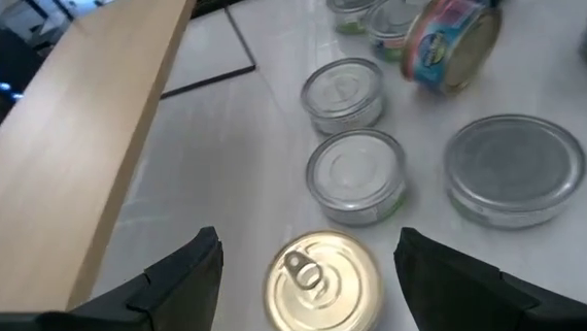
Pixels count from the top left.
Work out whether, in its camera frame, the gripper shifts up or down to point straight at the gold-topped can @ column 323, row 291. Answer: Down.
How far past the fingertips, in the pointing direction, is the gold-topped can @ column 323, row 291? Answer: 9.0 centimetres.
Exercise: find the lateral displacement from the fingertips to the gold-topped can @ column 323, row 291. Answer: 2.1 centimetres to the right.
